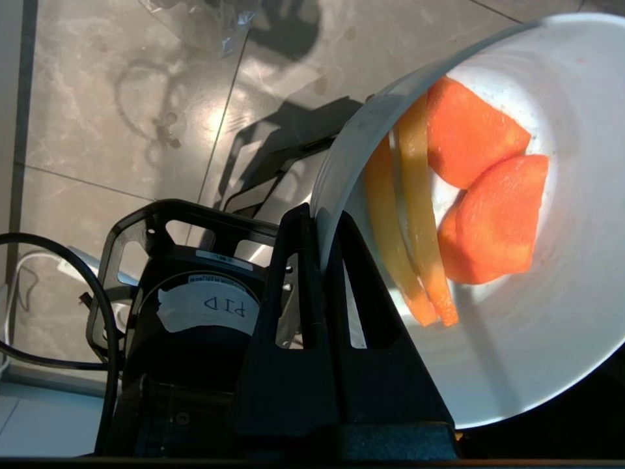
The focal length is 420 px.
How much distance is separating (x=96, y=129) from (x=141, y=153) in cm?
9.9

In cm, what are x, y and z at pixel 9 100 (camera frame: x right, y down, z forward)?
(-51.5, -22.8, 68.1)

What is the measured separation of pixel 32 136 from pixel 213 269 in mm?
789

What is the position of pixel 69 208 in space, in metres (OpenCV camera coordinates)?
(-0.551, -0.059, 0.923)

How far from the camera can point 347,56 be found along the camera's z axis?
0.851m

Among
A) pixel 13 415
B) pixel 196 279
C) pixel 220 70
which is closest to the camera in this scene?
pixel 196 279

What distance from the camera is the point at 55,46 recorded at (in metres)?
0.757

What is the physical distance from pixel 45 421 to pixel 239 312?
1.149 metres

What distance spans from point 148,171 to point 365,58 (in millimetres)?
511

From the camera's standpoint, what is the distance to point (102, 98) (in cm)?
81.6

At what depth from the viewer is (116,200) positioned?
36.57 inches

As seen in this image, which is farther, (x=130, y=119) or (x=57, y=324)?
(x=57, y=324)

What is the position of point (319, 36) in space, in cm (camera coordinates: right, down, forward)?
(1.2, -38.2, 82.4)

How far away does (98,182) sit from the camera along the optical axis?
902 mm

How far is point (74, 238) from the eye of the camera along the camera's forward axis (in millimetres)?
961

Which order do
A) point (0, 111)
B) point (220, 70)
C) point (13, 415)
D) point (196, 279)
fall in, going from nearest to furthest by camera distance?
point (196, 279), point (0, 111), point (220, 70), point (13, 415)

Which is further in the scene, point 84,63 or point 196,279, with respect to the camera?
point 84,63

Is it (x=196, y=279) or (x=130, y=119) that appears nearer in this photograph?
(x=196, y=279)

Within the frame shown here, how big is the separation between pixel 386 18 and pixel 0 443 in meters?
1.301

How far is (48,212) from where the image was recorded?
919mm

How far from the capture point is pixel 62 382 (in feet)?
3.871

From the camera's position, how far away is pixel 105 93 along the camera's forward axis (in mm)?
812

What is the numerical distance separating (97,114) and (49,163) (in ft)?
0.528
